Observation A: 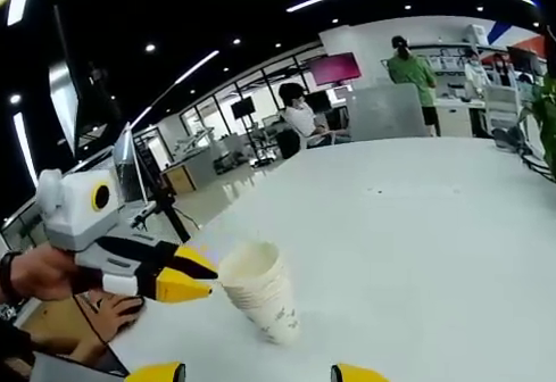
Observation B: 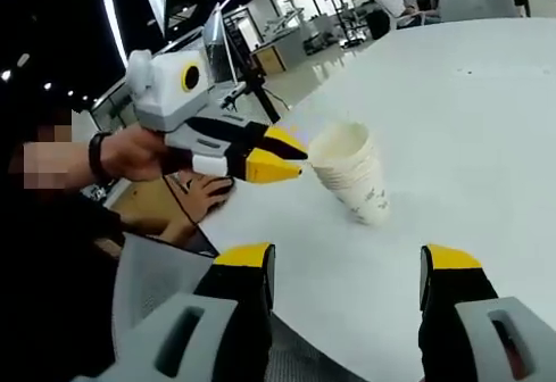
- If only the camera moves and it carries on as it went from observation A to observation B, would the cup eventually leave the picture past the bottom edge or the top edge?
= the top edge
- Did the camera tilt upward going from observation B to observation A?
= yes
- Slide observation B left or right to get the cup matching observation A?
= left
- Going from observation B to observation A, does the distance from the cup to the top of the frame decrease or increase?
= increase
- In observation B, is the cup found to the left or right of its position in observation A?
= right
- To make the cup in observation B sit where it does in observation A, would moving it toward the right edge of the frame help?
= no
